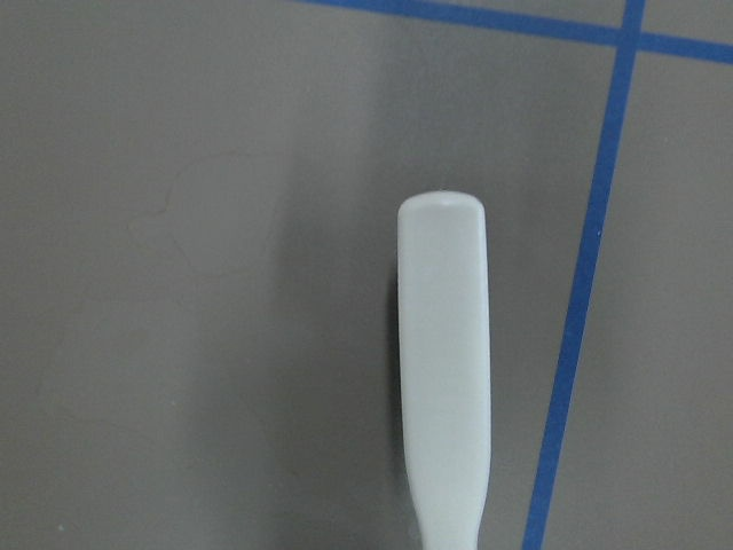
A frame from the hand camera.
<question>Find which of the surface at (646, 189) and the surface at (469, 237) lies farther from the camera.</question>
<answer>the surface at (646, 189)</answer>
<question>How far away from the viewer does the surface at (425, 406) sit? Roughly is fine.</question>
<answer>23 cm</answer>
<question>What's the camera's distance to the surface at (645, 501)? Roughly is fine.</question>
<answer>28 cm</answer>
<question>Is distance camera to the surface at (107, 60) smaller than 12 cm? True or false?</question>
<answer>false</answer>
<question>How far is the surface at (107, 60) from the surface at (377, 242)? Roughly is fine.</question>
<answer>18 cm</answer>
